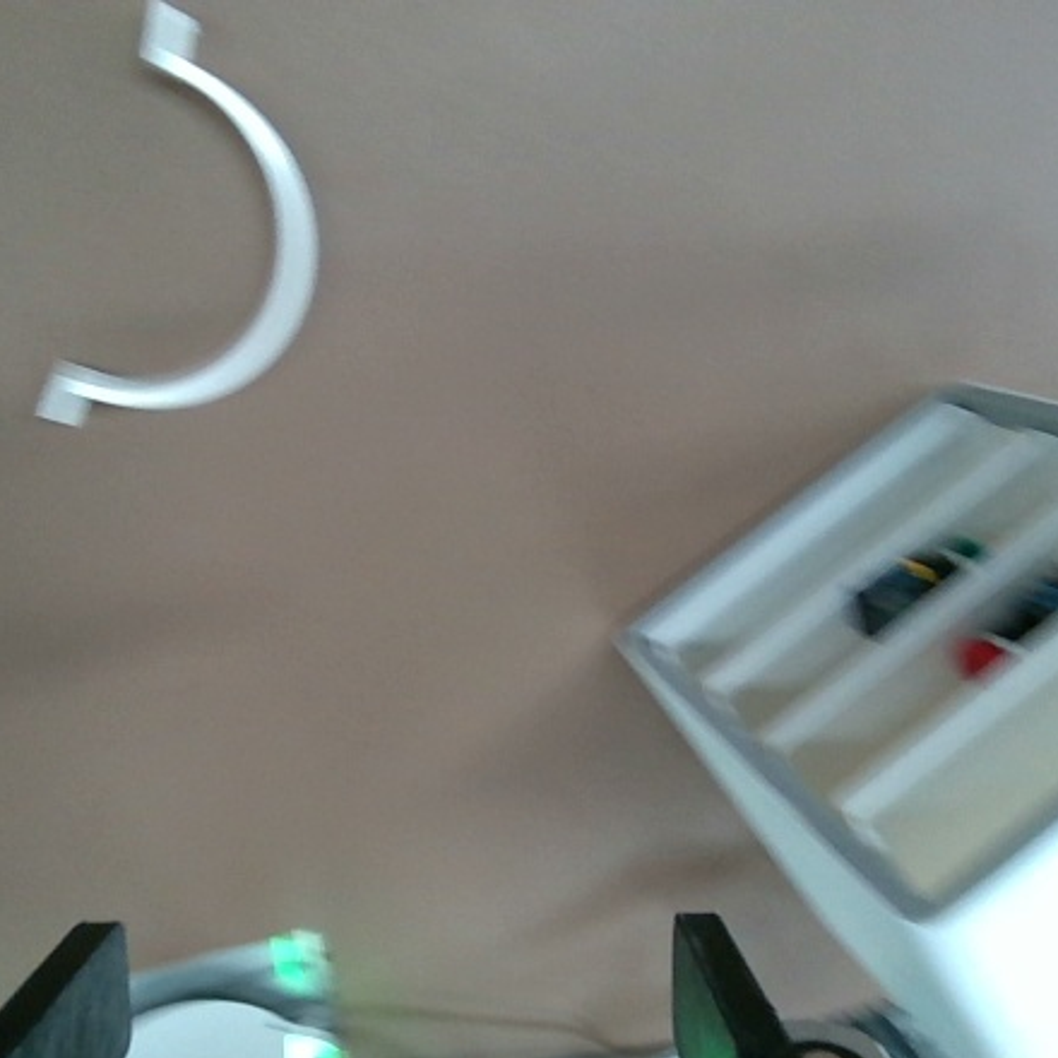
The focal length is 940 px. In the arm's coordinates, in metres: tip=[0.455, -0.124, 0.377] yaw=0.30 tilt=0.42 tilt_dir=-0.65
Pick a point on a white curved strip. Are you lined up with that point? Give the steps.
White curved strip: pixel (171, 37)
Going straight down, the gripper lands at: (263, 421)
Gap right in the picture ≈ -0.024 m
Gap up in the picture ≈ 0.180 m
Picture right, in the arm's axes = (cos(yaw), sin(yaw)) = (cos(0.30), sin(0.30)) = (0.955, 0.296)
Picture up, in the arm's axes = (-sin(yaw), cos(yaw)) = (-0.296, 0.955)
Move = gap right × picture right + gap up × picture up = -0.024 × (0.955, 0.296) + 0.180 × (-0.296, 0.955) = (-0.076, 0.165) m
Goal = tip + move = (0.455, -0.124) + (-0.076, 0.165) = (0.379, 0.041) m
Length of the move = √((-0.076)² + 0.165²) = 0.182 m
Lined up (within 0.02 m)? 0.182 ≥ 0.02, so no
